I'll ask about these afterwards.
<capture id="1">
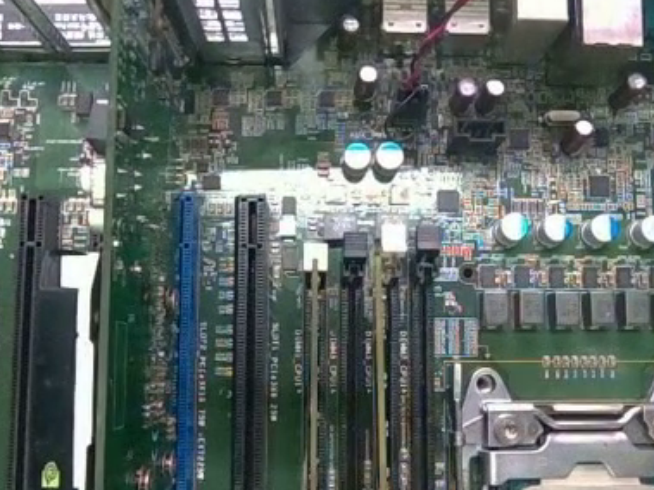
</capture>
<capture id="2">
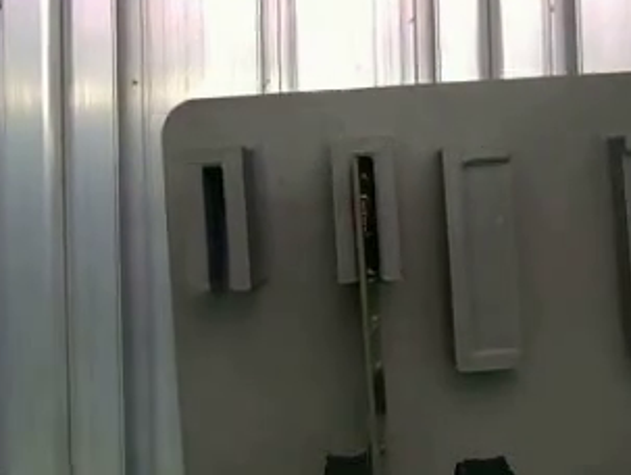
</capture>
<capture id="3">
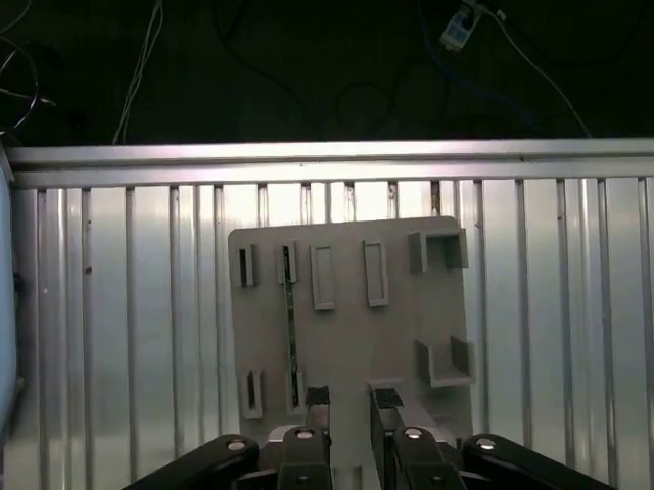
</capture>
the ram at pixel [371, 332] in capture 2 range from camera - 215 mm
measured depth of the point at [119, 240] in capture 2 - 231 mm
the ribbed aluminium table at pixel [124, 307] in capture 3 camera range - 361 mm
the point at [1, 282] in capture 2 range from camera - 232 mm
